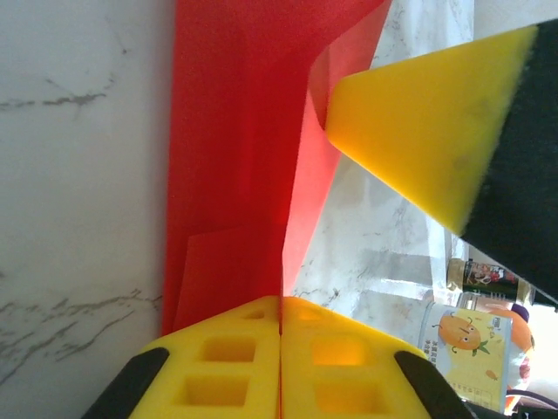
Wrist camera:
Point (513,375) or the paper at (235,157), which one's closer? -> paper at (235,157)
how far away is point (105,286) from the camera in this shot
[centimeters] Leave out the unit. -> 6.4
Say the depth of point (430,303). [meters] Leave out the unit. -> 0.310
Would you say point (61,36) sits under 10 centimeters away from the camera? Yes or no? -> yes
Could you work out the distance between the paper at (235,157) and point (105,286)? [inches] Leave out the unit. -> 1.7
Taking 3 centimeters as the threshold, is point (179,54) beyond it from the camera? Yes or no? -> yes
